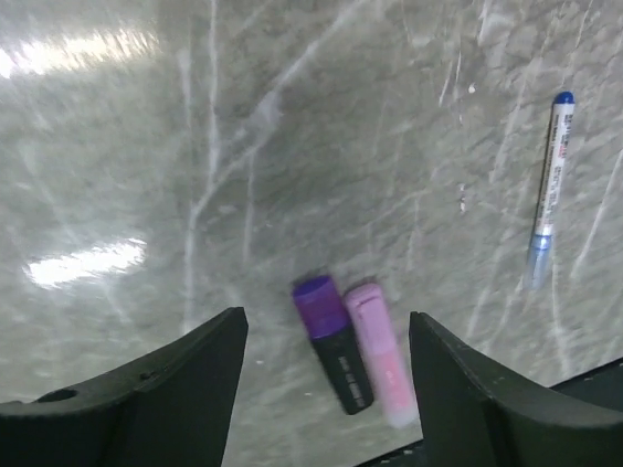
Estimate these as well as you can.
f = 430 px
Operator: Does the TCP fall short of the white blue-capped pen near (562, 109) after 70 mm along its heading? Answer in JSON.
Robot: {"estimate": true}
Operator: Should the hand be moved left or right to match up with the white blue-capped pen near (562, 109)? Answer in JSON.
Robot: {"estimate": "right"}
